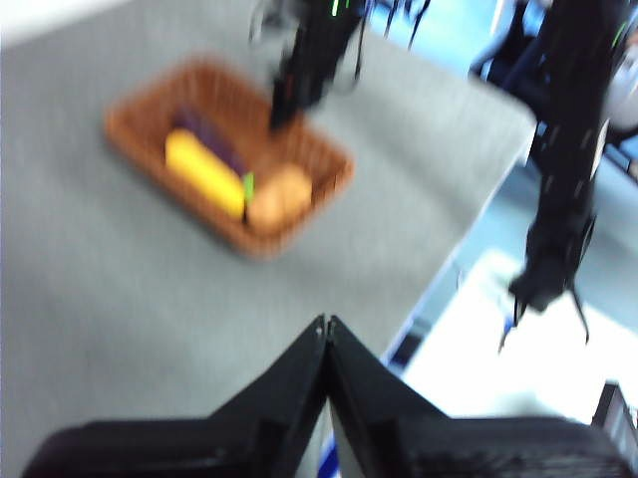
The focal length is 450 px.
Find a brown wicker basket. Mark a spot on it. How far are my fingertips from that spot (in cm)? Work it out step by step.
Where the fingertips would meet: pixel (326, 330), depth ≈ 13.3 cm
Brown wicker basket: pixel (138, 123), depth ≈ 61.1 cm
Ahead = object depth - fingertip depth = 61.1 - 13.3 = 47.8 cm
Right of the fingertips ≈ -25.3 cm
Down from the fingertips ≈ -18.3 cm
Straight-line distance = √(ahead² + right² + down²) = √(47.8² + (-25.3)² + (-18.3)²) = 57.1 cm
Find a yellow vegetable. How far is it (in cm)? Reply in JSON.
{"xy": [191, 159], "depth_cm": 58.4}
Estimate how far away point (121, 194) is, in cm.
59.4
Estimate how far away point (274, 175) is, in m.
0.650
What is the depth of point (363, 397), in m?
0.084
